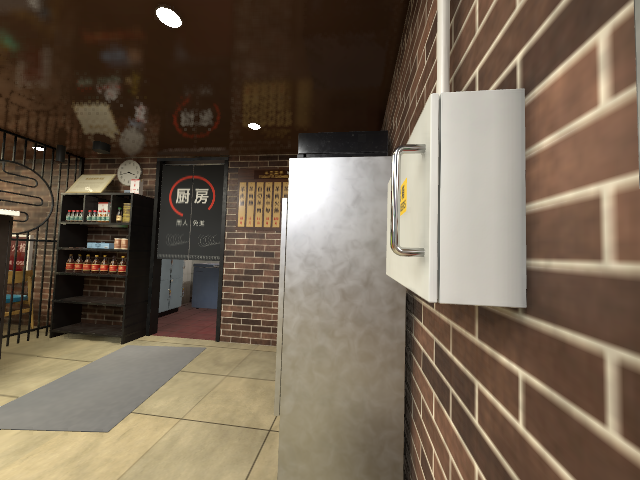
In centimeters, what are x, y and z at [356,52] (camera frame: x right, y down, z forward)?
(21.5, -110.5, 150.4)

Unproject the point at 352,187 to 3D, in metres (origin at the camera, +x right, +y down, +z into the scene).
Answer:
(0.128, -0.207, 1.008)

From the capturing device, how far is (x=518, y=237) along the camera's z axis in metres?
0.342

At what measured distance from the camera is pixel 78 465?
50.89 inches

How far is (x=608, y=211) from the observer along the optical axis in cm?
23.1

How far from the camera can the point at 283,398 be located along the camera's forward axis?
0.999 m

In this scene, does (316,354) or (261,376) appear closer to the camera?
(316,354)

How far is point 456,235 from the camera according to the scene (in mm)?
352

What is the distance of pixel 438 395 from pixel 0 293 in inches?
129.93

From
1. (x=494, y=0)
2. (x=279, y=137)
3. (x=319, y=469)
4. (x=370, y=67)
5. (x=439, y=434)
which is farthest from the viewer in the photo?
(x=279, y=137)

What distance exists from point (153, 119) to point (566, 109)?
2.934 meters

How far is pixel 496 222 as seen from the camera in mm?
346

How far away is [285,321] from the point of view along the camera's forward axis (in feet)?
3.329

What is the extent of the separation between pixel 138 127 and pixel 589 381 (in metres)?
3.329

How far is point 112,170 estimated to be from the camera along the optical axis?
134.58 inches

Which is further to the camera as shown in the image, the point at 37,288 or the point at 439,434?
the point at 37,288

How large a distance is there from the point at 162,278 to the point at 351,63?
4.011 m

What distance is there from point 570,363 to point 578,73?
30.3 centimetres

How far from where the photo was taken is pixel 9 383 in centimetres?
202.6

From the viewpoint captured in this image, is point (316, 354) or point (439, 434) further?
point (316, 354)

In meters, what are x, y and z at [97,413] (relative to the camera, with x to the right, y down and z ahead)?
(-1.474, 1.149, 1.690)

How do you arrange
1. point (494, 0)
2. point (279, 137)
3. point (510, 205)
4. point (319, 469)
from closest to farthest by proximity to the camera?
point (510, 205) < point (494, 0) < point (319, 469) < point (279, 137)

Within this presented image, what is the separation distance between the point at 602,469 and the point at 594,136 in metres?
0.308
